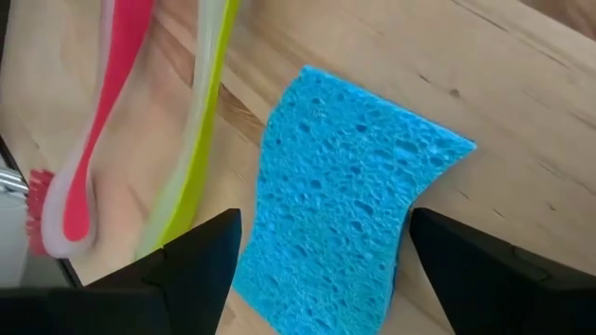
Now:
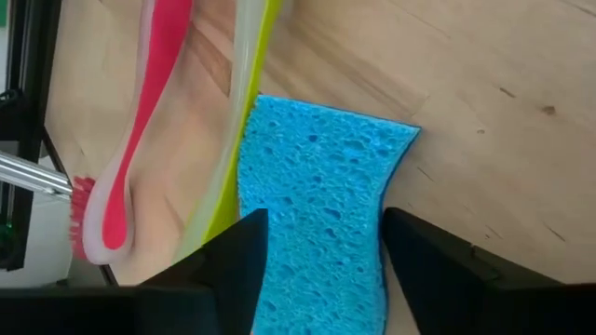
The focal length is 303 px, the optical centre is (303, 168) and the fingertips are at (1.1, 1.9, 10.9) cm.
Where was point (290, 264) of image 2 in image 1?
[304, 246]
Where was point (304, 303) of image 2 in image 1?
[312, 286]
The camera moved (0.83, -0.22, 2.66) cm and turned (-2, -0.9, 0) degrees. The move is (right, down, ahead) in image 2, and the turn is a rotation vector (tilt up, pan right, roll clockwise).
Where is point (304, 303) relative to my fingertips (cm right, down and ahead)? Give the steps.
In image 1: (312, 286)
Lens distortion: small
Corrected for the turn = (312, 286) rotated by (2, 0.9, 0) degrees = (317, 274)
Disparity in y = 274 - 303 = -29 px
Pixels from centre = 274 - 168 = 106 px
Depth = (focal length * move down - pixels from centre * move ahead) / disparity = (303 * (-0.22) - 106 * 2.66) / (-29) = (-66.66 - 281.96) / (-29) = -348.62 / (-29) = 12.0 cm
Right of the camera = (x - centre x) * depth / focal length = (304 - 303) * 12.0 / 303 = 0.0 cm
Down from the camera = (y - centre y) * depth / focal length = (303 - 168) * 12.0 / 303 = 5.3 cm
Offset = (right, down, depth) - fingertips = (0.0, 5.3, 12.0) - (1.1, 1.9, 10.9) = (-1.1, 3.4, 1.1) cm
Would closing now pinch that exact spot? no
